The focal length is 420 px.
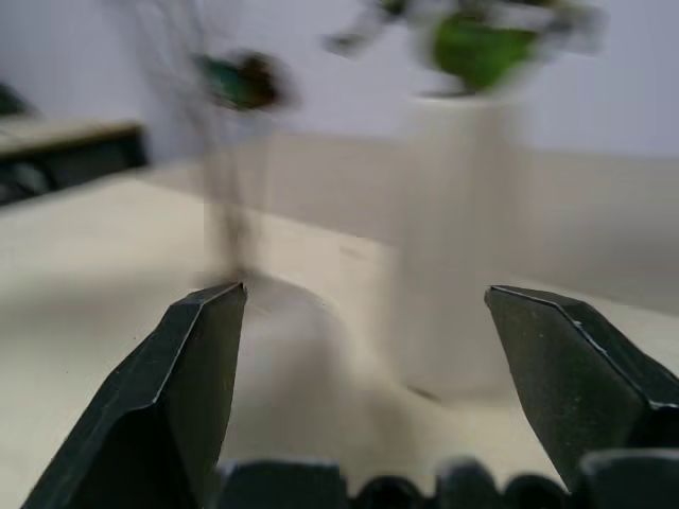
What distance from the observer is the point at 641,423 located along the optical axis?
0.06 meters

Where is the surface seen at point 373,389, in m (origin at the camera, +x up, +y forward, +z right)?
(-0.072, 0.221, 0.021)

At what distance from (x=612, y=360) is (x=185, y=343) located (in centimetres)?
6.6

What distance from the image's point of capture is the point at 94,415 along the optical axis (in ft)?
0.19

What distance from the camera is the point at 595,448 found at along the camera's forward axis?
0.215ft

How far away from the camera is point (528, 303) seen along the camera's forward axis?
85 millimetres

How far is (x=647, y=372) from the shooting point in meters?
0.06

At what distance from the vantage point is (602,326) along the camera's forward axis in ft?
0.23

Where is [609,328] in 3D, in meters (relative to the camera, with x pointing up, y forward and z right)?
(-0.012, 0.070, 0.046)

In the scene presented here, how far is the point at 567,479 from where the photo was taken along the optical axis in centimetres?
7.1

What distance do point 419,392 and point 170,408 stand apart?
181 millimetres

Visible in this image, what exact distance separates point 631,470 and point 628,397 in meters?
0.01

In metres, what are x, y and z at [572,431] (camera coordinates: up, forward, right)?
(-0.030, 0.071, 0.041)

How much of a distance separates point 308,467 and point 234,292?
50 mm

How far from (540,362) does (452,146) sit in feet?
0.41

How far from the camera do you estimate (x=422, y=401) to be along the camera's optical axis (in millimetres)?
212

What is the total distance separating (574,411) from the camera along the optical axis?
0.230 ft
